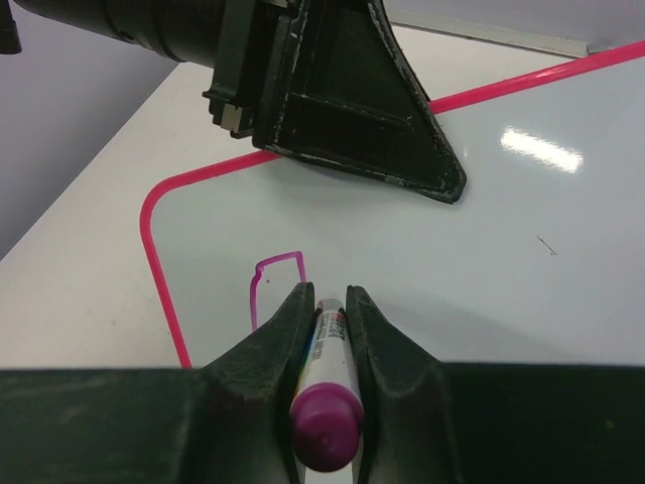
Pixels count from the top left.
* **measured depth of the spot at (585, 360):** 17.5cm.
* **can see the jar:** No.
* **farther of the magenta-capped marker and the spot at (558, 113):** The spot at (558, 113).
